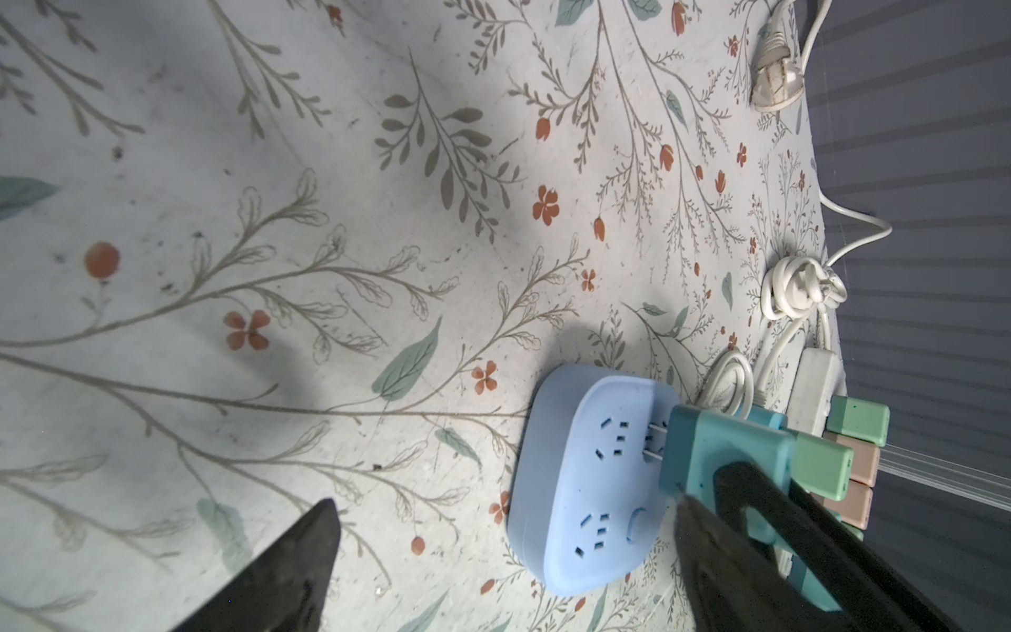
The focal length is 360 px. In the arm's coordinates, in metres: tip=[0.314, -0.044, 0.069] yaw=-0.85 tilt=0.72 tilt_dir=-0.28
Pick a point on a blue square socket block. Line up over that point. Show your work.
Blue square socket block: at (587, 510)
Going straight down, the gripper lands at: (415, 442)
Error right in the picture ≈ 0.068 m
Error up in the picture ≈ -0.039 m
Picture right, in the arm's axes = (cos(yaw), sin(yaw)) = (cos(-0.85), sin(-0.85)) = (0.660, -0.751)
Picture up, in the arm's axes = (-sin(yaw), cos(yaw)) = (0.751, 0.660)
Move = error right × picture right + error up × picture up = 0.068 × (0.660, -0.751) + (-0.039) × (0.751, 0.660) = (0.016, -0.077) m
New position = tip + move = (0.314, -0.044) + (0.016, -0.077) = (0.330, -0.121) m
Distance to move = √(0.016² + (-0.077)²) = 0.079 m
Lined up before moving (within 0.02 m)? 0.079 ≥ 0.02, so no
